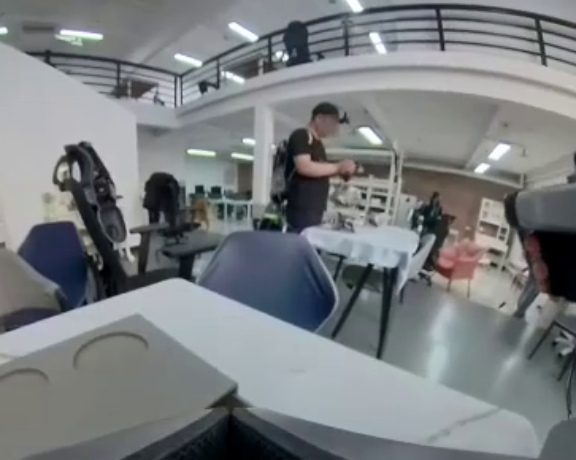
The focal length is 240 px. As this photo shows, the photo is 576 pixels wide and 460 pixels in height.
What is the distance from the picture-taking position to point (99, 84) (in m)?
3.489

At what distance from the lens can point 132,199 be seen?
9.819 feet

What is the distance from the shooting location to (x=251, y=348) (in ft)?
0.993

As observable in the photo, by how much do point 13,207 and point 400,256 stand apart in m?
3.482

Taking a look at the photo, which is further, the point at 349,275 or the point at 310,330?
the point at 349,275

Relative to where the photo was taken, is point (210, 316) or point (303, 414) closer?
point (303, 414)

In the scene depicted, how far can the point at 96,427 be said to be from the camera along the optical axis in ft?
0.312

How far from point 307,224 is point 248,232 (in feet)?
3.473

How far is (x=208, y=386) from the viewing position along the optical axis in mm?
162

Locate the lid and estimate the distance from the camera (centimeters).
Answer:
(53,397), 10.2 centimeters

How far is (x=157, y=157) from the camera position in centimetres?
507.8

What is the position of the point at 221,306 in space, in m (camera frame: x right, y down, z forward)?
(-0.119, 0.139, 0.410)

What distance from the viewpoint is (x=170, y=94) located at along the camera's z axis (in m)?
4.842

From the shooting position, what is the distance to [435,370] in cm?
157.9

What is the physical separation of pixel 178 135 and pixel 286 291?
595.2 cm

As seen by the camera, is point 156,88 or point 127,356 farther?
point 156,88

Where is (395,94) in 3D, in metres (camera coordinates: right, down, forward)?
(1.475, -1.829, 3.159)

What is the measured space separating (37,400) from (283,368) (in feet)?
0.891
